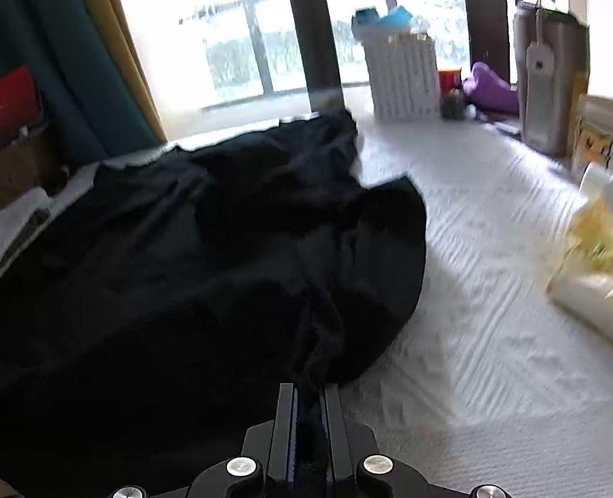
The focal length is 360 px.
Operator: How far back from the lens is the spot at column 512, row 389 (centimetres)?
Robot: 13.7 centimetres.
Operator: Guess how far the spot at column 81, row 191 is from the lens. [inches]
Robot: 20.0 inches.
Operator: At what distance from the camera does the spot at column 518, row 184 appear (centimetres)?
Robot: 28.4 centimetres.
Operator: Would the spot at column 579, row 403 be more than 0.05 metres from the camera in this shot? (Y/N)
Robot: Y.
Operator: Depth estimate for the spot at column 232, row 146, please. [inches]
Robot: 12.0 inches.
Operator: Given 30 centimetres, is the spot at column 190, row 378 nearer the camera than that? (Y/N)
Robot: Y.
